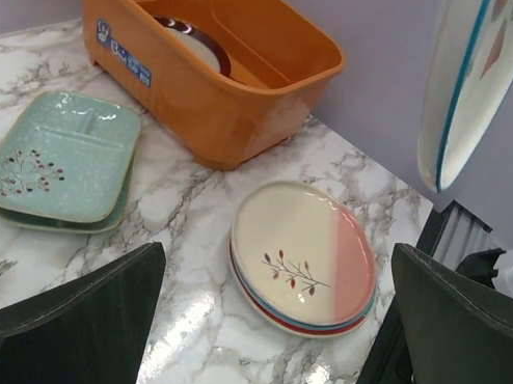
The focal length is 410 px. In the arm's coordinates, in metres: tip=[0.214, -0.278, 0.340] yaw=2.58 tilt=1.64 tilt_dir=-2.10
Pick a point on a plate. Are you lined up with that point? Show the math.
Plate: pixel (59, 165)
Going straight down, the gripper lands: below the image
Error right in the image ~ -0.184 m
Error up in the image ~ 0.278 m
Image right, in the arm's axes = (cos(yaw), sin(yaw)) = (cos(2.58), sin(2.58)) = (-0.846, 0.533)
Image up, in the arm's axes = (-sin(yaw), cos(yaw)) = (-0.533, -0.846)
Move = error right * image right + error up * image up = -0.184 * (-0.846, 0.533) + 0.278 * (-0.533, -0.846) = (0.007, -0.333) m
Target = tip + move = (0.214, -0.278) + (0.007, -0.333) = (0.221, -0.611) m
Length of the move = sqrt(0.007**2 + (-0.333)**2) = 0.333 m
Lined up (within 0.02 m)? 0.333 >= 0.02, so no
